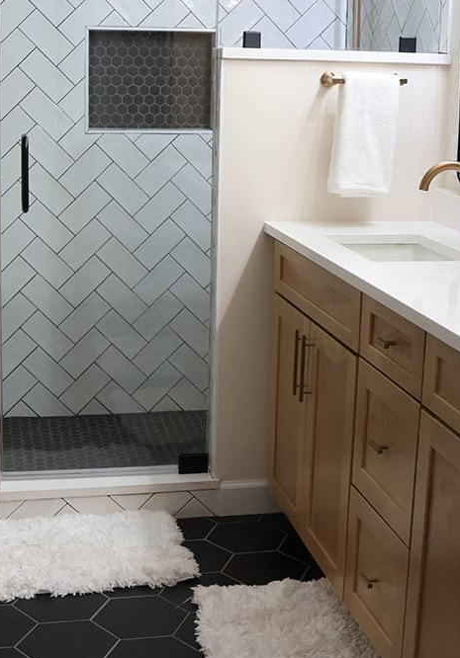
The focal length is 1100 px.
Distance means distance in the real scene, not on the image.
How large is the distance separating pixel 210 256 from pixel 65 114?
0.60 m

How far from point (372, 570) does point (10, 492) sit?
129cm

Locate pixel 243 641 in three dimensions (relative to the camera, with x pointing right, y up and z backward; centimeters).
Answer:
(3, -73, -258)

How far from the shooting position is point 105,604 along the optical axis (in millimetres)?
2801

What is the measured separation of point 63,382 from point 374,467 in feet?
4.01

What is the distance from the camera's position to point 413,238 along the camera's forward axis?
9.95 feet

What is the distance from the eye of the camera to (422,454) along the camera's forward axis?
208 centimetres

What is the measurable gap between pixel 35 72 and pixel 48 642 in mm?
1529

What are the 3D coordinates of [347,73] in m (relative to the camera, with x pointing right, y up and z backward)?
(0.34, 0.73, -3.14)

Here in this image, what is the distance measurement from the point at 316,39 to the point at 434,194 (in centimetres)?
59

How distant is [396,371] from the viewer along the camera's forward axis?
7.31 ft

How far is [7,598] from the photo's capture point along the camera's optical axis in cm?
280

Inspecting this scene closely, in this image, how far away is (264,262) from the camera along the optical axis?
3.30m

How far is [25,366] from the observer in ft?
10.7

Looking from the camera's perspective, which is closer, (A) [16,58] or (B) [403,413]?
(B) [403,413]

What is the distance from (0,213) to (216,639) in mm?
1353

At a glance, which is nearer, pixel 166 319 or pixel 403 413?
pixel 403 413

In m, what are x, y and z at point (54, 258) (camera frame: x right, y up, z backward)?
(-0.51, 0.21, -3.18)

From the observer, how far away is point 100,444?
3.35 metres

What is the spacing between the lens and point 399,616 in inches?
87.6
